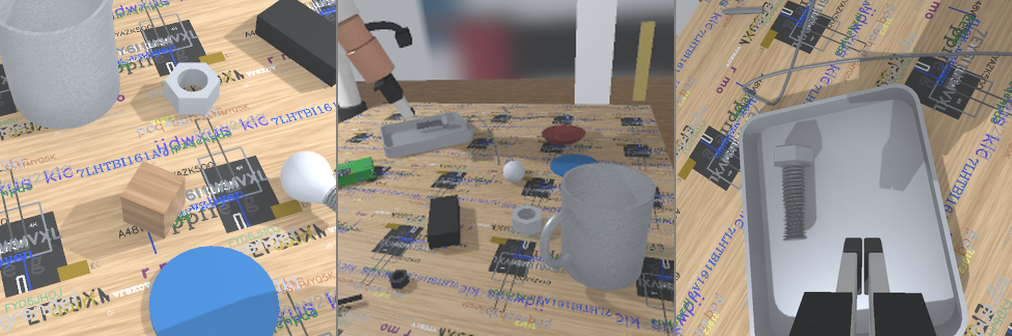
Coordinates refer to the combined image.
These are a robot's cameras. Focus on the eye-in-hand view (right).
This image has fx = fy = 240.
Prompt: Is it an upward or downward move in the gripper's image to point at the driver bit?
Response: Up.

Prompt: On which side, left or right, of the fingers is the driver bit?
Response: Left.

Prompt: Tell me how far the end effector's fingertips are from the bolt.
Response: 8.9 cm.

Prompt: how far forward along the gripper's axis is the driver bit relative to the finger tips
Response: 16.1 cm.

